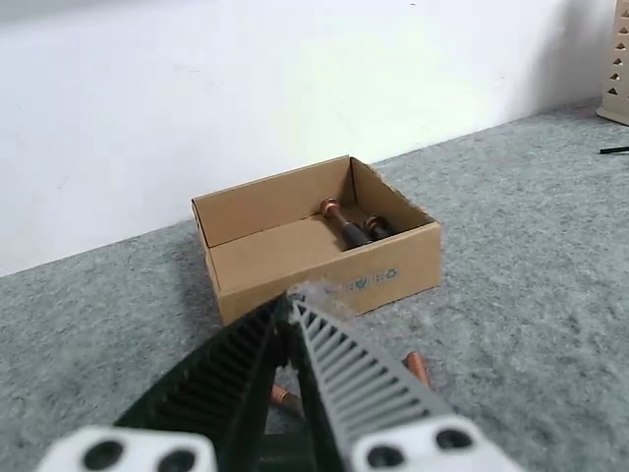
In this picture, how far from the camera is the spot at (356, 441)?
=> 76 mm
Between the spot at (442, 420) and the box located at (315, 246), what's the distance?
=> 304 mm
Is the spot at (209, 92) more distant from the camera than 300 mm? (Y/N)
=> Y
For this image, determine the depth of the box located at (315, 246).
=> 382 mm
